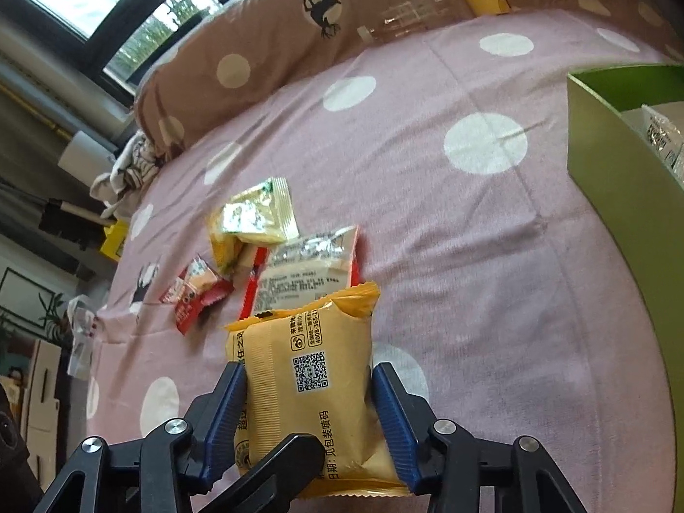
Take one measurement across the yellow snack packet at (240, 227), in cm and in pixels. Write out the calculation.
Actual span ≈ 7.7 cm
Opposite edges: (211, 242), (291, 203)
Span in pixels = √((291 - 211)² + (242 - 203)²) = 89 px
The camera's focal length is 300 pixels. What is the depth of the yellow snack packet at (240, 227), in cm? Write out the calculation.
Distance = focal length × actual span / span in pixels = 300 × 7.7 / 89 = 26.0 cm
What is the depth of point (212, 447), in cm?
7.3
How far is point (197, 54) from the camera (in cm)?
40.3
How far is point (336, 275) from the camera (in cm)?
18.6
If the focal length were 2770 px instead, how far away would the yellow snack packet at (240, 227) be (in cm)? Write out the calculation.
Distance = focal length × actual span / span in pixels = 2770 × 7.7 / 89 = 239.7 cm
